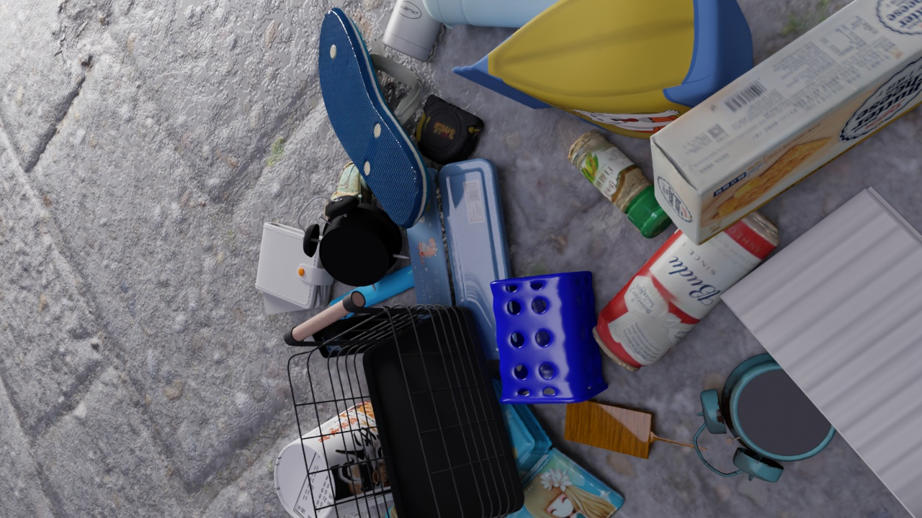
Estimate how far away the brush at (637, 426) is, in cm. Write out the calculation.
Edge pixels: (565, 415), (693, 446)
True size parallel to the image plane: about 12.4 cm
Size in pixels = sqrt((693 - 565)^2 + (446 - 415)^2) = 132 px
Focal length: about 660 px
Depth = focal length * true size / size in pixels = 660 * 12.4 / 132 = 62.0 cm
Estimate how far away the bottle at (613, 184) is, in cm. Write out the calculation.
Edge pixels: (577, 138), (666, 228)
True size parallel to the image plane: about 11.5 cm
Size in pixels = sqrt((666 - 577)^2 + (228 - 138)^2) = 127 px
Depth = focal length * true size / size in pixels = 660 * 11.5 / 127 = 59.8 cm
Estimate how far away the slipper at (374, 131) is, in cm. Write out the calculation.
Edge pixels: (321, 26), (417, 222)
True size parallel to the image plane: about 23.8 cm
Size in pixels = sqrt((417 - 321)^2 + (222 - 26)^2) = 218 px
Depth = focal length * true size / size in pixels = 660 * 23.8 / 218 = 72.1 cm
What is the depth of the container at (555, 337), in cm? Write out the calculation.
Edge pixels: (543, 275), (555, 403)
True size parallel to the image plane: about 12.2 cm
Size in pixels = sqrt((555 - 543)^2 + (403 - 275)^2) = 129 px
Depth = focal length * true size / size in pixels = 660 * 12.2 / 129 = 62.4 cm
